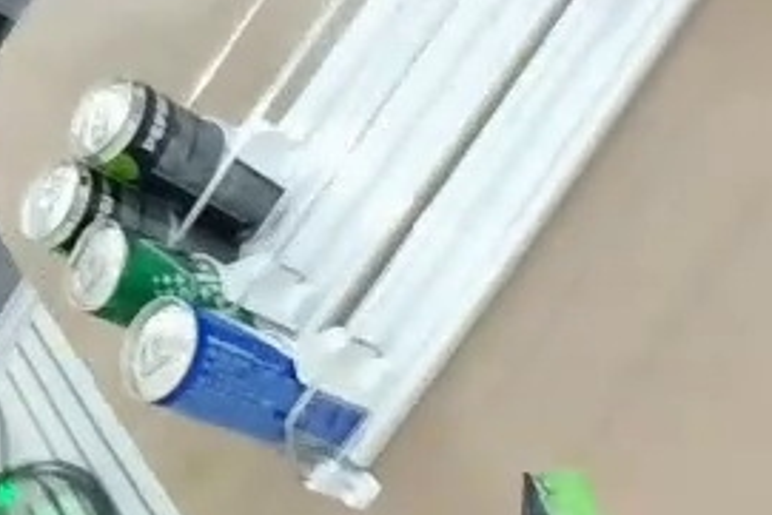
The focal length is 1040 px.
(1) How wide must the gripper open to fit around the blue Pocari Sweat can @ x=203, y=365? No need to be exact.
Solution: Roughly 5 centimetres.
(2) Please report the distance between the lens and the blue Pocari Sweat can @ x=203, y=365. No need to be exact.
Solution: Roughly 47 centimetres.
